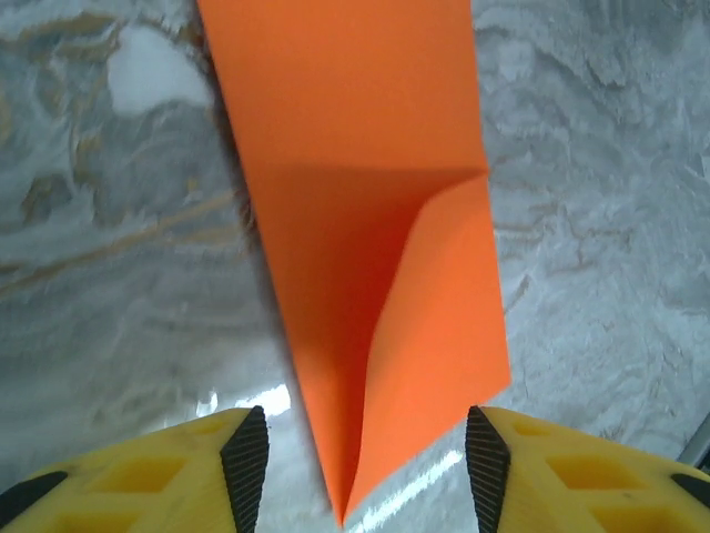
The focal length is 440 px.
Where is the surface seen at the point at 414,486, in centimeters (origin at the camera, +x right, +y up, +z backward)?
(1.9, -7.8, -15.4)

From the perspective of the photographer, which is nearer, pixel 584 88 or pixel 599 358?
pixel 584 88

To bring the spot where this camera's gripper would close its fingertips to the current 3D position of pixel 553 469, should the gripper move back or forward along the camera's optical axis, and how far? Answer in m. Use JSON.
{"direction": "back", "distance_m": 0.027}

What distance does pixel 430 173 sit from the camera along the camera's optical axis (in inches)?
5.66

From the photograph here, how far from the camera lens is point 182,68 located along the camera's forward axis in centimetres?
9.7

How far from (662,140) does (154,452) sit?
0.991 ft

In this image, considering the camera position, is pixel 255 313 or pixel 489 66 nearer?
pixel 255 313

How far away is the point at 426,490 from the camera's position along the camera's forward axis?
0.158 m

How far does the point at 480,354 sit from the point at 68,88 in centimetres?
15.1

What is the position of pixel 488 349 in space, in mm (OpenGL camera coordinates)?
(51, -32, -171)

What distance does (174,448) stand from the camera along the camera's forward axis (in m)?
0.069

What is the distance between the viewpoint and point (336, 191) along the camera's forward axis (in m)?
0.122

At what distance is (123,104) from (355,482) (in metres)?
0.122

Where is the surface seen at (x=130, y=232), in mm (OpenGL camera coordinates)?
(-50, 7, -94)

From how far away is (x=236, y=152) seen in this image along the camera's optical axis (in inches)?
4.17

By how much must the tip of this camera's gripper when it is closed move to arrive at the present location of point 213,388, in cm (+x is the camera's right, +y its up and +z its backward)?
(-3.8, 0.5, -1.5)

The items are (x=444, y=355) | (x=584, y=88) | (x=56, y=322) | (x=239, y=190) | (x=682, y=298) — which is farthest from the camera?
(x=682, y=298)

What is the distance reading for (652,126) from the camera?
24.6 cm

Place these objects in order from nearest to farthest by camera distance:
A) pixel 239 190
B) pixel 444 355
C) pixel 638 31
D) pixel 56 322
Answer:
pixel 56 322 → pixel 239 190 → pixel 444 355 → pixel 638 31

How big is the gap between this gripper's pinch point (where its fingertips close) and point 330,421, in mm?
39

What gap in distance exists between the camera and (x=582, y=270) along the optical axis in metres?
0.212

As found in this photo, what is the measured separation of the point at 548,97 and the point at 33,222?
0.605 ft

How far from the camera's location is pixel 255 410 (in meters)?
0.086

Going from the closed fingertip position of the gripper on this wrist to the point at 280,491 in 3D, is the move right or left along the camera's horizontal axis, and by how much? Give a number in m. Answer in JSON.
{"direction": "left", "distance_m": 0.024}

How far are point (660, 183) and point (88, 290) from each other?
0.974ft

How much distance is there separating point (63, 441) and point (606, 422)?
10.12 inches

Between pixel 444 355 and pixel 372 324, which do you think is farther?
pixel 444 355
